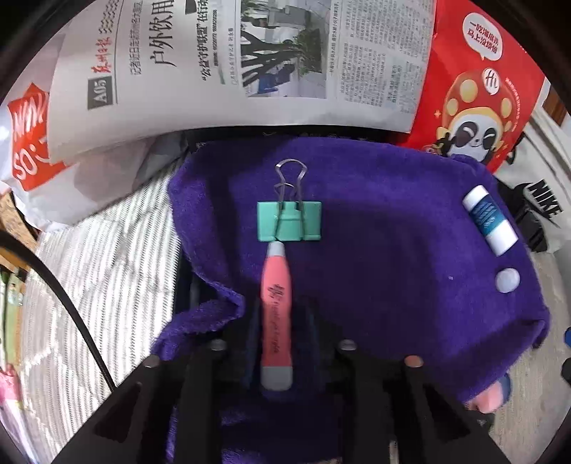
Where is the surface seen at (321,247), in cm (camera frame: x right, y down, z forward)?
(2.8, 0.0, 14.8)

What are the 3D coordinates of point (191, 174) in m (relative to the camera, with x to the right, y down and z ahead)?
(-0.061, -0.050, 0.137)

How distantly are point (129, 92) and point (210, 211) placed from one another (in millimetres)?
85

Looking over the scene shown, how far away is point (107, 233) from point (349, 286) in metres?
0.207

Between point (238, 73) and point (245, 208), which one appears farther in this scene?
point (245, 208)

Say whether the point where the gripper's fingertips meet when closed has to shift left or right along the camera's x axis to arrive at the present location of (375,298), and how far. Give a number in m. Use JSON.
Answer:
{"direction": "right", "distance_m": 0.063}

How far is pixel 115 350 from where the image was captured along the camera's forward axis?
109mm

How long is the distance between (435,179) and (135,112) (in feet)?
0.849

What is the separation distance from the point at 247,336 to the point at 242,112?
0.123 metres

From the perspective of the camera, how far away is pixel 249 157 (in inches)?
6.30

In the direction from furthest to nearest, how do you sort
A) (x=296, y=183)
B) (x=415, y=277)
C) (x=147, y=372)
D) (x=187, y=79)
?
(x=296, y=183) → (x=415, y=277) → (x=187, y=79) → (x=147, y=372)

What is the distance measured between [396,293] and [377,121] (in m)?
0.137

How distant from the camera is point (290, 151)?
0.532ft

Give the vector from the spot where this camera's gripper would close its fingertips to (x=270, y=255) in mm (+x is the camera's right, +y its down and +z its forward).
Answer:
(-6, -30, 2)

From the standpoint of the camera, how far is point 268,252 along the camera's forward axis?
13.5 cm

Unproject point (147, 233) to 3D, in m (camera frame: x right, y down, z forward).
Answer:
(-0.110, -0.012, 0.157)

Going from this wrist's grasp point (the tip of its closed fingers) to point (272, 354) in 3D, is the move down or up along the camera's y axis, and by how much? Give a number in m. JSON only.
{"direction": "down", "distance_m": 0.020}

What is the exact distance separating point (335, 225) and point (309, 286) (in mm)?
52

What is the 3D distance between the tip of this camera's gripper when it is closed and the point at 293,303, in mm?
8

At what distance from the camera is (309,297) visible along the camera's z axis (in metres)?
0.130

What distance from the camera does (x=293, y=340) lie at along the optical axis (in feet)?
0.381

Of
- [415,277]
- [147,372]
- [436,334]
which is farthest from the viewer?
[415,277]

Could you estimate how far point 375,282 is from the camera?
137 mm

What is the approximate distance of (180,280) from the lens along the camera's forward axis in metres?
0.102

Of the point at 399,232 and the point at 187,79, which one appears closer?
the point at 187,79

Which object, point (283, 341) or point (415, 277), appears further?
point (415, 277)

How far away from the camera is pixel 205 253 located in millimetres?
114
